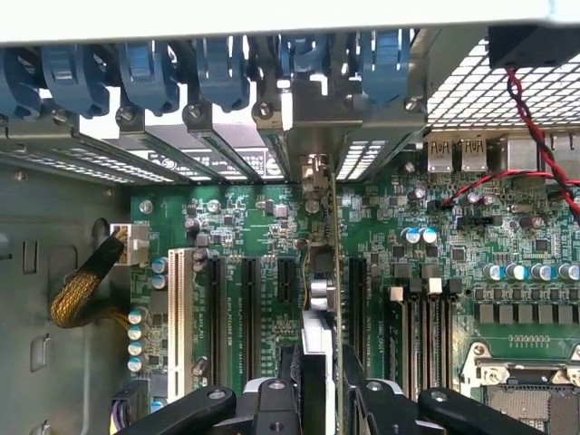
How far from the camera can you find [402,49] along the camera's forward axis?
84 mm

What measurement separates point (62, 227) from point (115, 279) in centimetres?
4.8

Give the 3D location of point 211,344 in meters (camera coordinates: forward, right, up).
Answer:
(0.209, -0.046, -0.072)

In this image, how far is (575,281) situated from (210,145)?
0.21m

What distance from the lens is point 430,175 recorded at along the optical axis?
0.20 m

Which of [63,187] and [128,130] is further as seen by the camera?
[63,187]

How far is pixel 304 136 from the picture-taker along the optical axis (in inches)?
4.35

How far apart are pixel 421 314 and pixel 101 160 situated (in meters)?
0.18

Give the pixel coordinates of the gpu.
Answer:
[319, 308]

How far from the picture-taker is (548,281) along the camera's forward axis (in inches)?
7.84

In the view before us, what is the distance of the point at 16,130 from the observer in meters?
0.11

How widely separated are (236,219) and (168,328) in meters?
0.07

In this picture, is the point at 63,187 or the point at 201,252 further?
the point at 201,252

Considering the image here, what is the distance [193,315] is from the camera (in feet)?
0.69

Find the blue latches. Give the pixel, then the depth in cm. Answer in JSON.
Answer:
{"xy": [222, 68], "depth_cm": 8.7}

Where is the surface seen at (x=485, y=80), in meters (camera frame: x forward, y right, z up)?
(0.117, 0.065, 0.047)

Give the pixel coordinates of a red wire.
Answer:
(549, 161)

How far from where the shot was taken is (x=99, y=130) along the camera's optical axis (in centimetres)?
11.1

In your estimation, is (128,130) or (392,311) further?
(392,311)

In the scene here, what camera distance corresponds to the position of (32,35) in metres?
0.06
